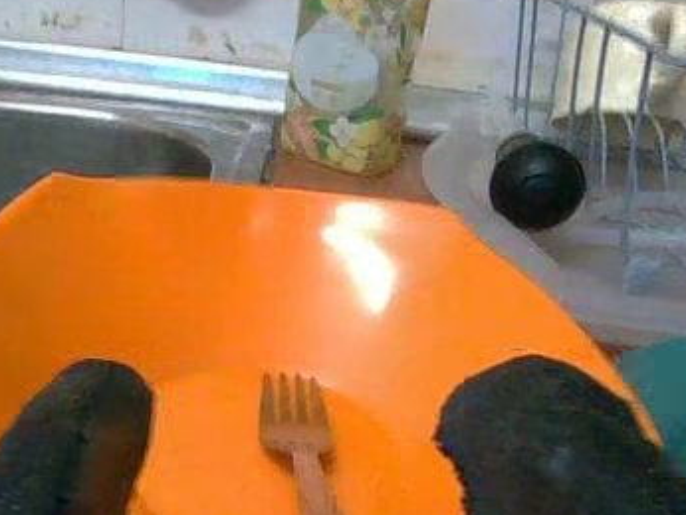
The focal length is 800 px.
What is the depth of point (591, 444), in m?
0.077
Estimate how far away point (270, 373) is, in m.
0.290
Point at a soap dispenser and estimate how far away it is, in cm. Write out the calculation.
Location: (363, 10)
Edges: (302, 2), (422, 25)
Apparent span = √((422 - 302)² + (25 - 2)²) = 122 px
Actual span ≈ 7.6 cm
Depth = focal length × actual span / apparent span = 800 × 7.6 / 122 = 49.8 cm
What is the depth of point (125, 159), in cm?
57.4
